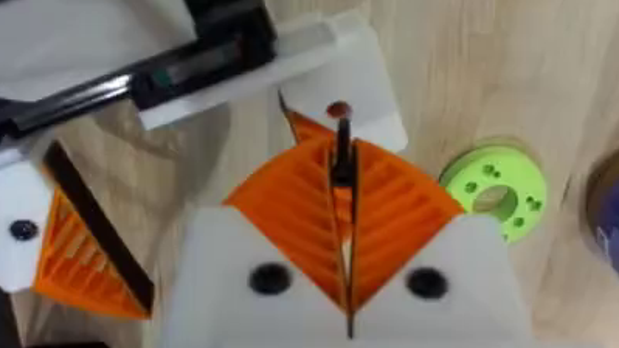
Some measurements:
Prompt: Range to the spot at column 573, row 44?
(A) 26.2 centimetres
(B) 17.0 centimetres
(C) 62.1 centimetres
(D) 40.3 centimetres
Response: (D) 40.3 centimetres

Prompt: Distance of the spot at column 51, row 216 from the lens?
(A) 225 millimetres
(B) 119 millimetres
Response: (A) 225 millimetres

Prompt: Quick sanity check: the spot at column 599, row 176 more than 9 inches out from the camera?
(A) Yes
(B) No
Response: (A) Yes

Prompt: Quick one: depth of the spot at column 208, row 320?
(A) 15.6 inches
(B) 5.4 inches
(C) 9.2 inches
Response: (B) 5.4 inches

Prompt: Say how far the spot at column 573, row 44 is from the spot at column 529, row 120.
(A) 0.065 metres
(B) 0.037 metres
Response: (A) 0.065 metres

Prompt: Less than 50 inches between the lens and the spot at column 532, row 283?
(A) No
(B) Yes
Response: (B) Yes

